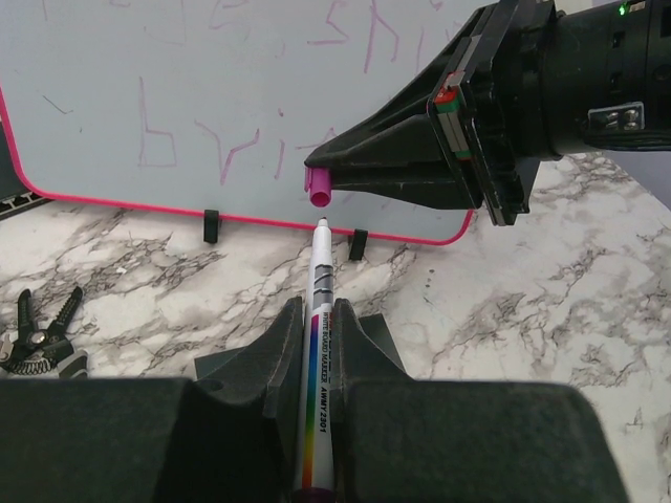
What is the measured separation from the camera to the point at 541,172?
0.545 m

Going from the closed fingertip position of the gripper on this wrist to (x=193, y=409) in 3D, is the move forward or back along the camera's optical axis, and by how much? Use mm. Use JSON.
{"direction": "back", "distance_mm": 115}

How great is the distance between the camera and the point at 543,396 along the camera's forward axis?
0.036 metres

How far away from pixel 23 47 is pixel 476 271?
440 mm

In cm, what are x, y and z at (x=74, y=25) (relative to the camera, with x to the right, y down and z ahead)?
(-19.6, -17.2, 30.2)

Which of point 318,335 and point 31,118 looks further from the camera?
point 31,118

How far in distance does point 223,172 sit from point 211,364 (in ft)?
0.549

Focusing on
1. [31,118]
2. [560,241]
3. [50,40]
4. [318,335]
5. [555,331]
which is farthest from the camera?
[560,241]

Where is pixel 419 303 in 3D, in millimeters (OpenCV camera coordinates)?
(79, 45, 400)

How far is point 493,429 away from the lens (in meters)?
0.034

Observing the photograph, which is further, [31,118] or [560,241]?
[560,241]

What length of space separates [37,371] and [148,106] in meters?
0.223

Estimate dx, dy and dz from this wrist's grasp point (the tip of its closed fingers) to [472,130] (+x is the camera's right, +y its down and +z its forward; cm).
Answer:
(5.8, -6.7, 0.8)

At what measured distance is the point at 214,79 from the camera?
326mm

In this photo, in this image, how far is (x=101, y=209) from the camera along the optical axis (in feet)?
1.313

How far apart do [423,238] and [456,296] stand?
6.7 centimetres

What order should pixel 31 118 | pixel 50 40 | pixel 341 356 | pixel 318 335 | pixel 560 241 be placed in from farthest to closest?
pixel 560 241, pixel 31 118, pixel 50 40, pixel 318 335, pixel 341 356

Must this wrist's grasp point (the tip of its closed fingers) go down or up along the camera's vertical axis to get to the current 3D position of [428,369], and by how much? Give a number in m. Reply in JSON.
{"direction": "down", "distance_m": 0.081}

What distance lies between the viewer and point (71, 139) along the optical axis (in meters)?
0.346

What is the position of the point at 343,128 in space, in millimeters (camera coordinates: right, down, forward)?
(4, -110, 351)

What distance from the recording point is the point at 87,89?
32.5 cm

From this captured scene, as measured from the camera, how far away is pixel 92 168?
36.0 centimetres

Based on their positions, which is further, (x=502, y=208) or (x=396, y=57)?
(x=396, y=57)

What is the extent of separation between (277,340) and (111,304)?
305 millimetres

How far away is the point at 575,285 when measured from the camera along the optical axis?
44.6cm

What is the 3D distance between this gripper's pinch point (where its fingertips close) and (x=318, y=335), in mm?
27

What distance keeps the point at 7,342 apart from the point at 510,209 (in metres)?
0.364
